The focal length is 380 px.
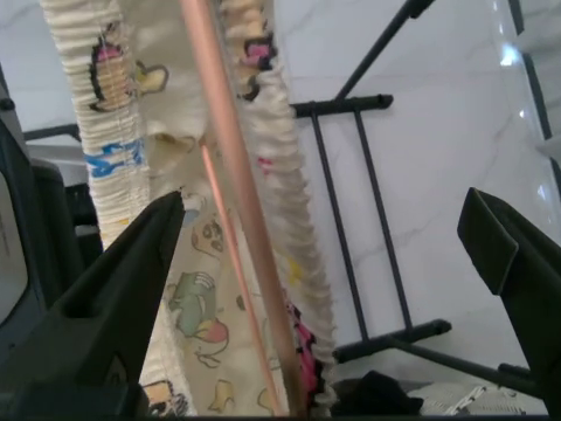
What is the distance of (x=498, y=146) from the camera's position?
50.17 inches

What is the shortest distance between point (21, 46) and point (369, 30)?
1.019 meters

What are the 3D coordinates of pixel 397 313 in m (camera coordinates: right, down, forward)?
(0.348, 0.306, 1.106)

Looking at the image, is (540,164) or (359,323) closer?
(359,323)

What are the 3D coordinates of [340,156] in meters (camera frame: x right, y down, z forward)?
(0.184, -0.166, 1.152)

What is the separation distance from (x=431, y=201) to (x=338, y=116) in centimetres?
40.3

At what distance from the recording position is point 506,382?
2.084ft

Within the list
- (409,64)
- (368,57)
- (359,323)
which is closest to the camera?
(368,57)

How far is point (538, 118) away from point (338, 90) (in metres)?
0.756

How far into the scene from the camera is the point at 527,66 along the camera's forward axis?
1331 millimetres

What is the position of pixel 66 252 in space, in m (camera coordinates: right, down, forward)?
(-0.211, 0.041, 0.378)

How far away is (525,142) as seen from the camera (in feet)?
4.270

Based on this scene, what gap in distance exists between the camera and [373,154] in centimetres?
117.7

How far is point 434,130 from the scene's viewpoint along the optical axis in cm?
123.5

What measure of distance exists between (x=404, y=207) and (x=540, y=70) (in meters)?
0.742

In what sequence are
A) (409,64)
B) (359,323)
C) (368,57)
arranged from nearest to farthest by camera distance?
(368,57), (359,323), (409,64)

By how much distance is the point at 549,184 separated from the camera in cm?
128.9

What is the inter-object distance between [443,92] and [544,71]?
1.291ft

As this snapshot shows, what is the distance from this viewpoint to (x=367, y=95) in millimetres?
1208

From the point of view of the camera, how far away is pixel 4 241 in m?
0.297

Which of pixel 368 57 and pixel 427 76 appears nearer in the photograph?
pixel 368 57

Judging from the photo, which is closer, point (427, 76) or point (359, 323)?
point (359, 323)

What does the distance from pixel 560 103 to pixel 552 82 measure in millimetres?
82
